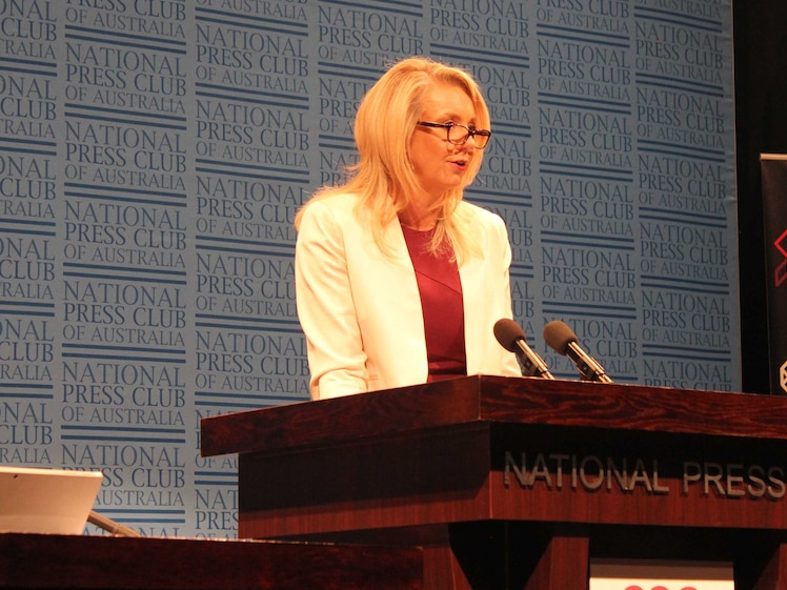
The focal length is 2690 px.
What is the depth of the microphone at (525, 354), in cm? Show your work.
Edge pixels: (499, 319), (542, 378)
Real size parallel to the image plane ≈ 12.2 cm
Size in the image = √((542 − 499)² + (378 − 319)²) = 73 px
Distance = focal length × real size ÷ size in the image = 2690 × 12.2 ÷ 73 = 449.6 cm
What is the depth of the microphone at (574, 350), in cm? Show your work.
Edge pixels: (547, 323), (607, 383)
Real size parallel to the image plane ≈ 13.9 cm
Size in the image = √((607 − 547)² + (383 − 323)²) = 85 px
Distance = focal length × real size ÷ size in the image = 2690 × 13.9 ÷ 85 = 439.9 cm
